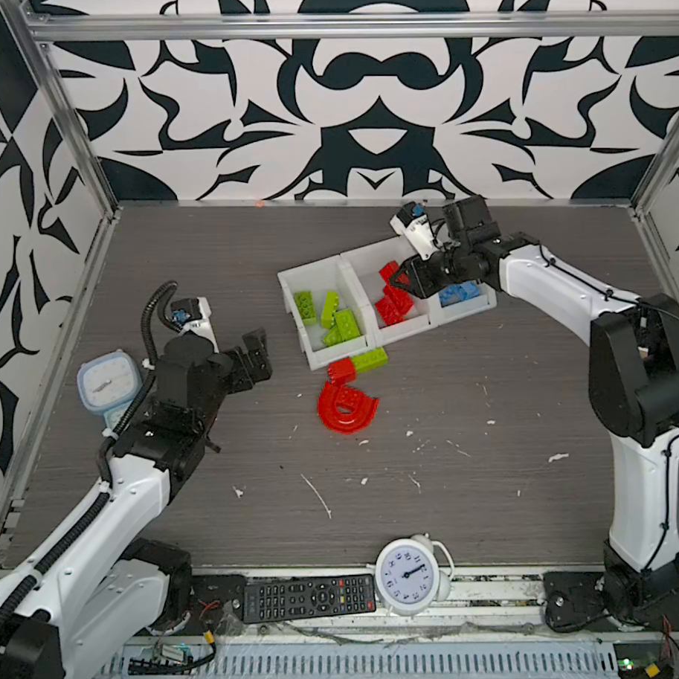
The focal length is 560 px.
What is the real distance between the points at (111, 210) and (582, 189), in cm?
106.1
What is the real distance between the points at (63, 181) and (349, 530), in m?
0.842
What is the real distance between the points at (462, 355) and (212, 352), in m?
0.504
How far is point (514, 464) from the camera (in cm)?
88.0
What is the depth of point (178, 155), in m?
1.181
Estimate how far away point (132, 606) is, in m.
0.588
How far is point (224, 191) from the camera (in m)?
1.262
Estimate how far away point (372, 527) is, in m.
0.821
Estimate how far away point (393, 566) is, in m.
0.764
